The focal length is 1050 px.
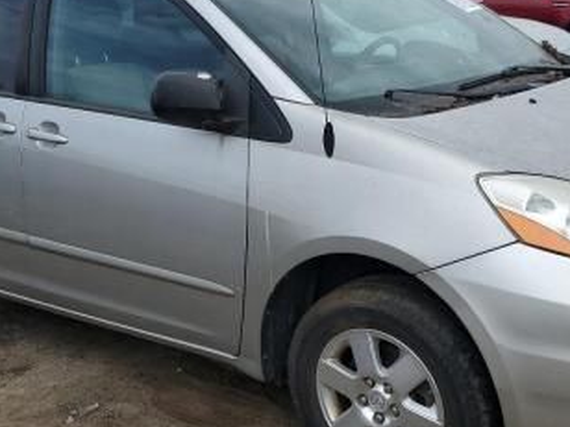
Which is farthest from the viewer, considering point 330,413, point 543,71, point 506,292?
point 543,71

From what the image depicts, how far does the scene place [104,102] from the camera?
3.83 metres

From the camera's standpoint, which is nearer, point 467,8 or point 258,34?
point 258,34

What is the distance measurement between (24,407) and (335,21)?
1903 millimetres

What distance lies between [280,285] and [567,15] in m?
9.26

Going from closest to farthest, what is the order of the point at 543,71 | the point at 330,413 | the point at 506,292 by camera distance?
the point at 506,292
the point at 330,413
the point at 543,71

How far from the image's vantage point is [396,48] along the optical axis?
381 cm

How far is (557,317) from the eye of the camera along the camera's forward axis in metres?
2.73

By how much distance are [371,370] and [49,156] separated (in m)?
1.54

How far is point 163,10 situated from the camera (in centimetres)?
370

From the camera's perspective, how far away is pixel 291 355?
11.0 ft

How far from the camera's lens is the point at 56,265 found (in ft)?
13.3

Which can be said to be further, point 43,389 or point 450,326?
point 43,389

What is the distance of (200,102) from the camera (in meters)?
3.33

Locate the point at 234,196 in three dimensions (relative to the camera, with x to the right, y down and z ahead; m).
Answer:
(-0.16, -0.05, 3.38)

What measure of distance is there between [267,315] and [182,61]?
0.93 meters

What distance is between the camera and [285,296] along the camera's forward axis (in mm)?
3395

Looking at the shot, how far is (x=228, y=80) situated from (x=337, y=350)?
96 cm

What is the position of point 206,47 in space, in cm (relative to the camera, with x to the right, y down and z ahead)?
(-27, -56, 355)

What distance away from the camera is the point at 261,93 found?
3.38 metres

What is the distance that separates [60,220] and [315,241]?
1.21m

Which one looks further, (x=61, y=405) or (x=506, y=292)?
(x=61, y=405)

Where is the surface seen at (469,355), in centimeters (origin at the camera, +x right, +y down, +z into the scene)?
(52, 40, 292)
